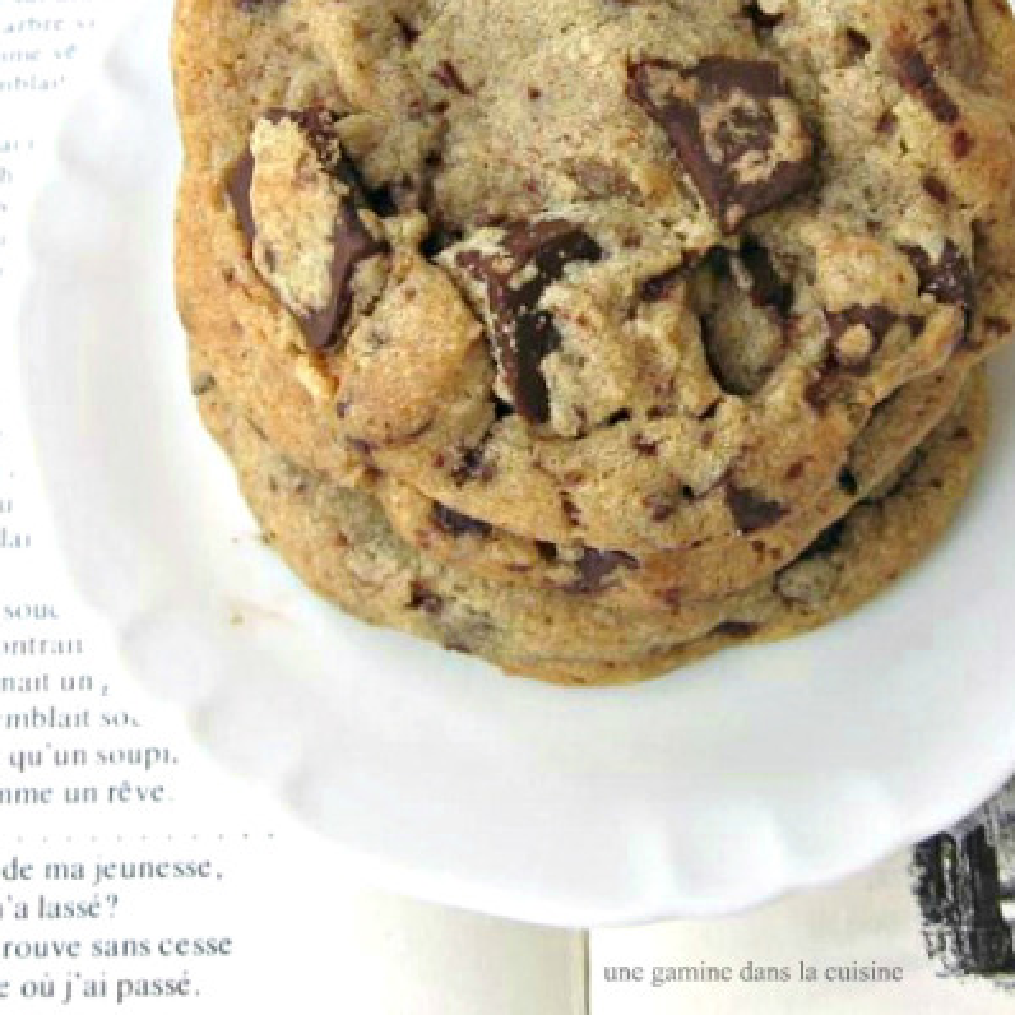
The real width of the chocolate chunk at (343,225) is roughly 1.3 cm.
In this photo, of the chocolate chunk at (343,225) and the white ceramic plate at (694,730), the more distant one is the white ceramic plate.
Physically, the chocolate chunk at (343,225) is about 2.6 cm in length.
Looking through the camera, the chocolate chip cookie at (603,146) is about 23.8 cm away.
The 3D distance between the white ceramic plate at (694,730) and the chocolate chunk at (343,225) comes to 8.3 cm.
